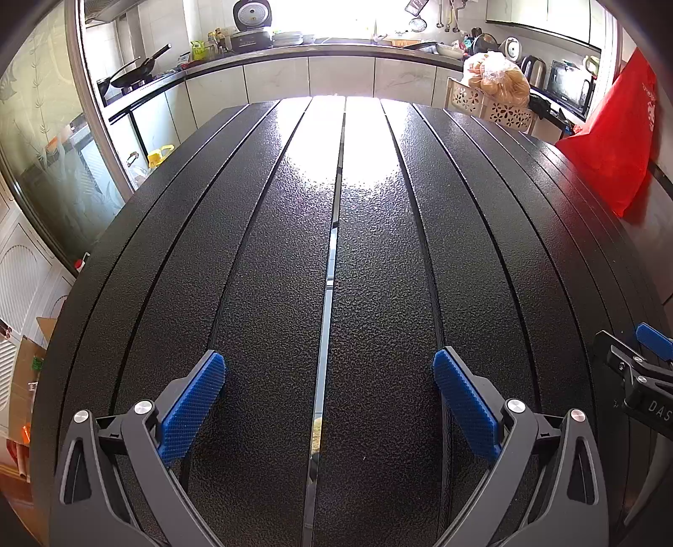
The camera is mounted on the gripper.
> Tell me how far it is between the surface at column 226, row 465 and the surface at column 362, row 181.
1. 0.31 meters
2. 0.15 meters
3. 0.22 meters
3.
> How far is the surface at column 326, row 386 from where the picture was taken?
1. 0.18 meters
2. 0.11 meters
2.
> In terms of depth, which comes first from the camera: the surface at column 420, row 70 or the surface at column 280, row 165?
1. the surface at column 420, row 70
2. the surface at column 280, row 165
2.
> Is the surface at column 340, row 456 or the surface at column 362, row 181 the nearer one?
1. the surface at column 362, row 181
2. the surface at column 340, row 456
2.
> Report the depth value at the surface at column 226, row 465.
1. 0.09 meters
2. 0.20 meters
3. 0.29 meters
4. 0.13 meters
1.
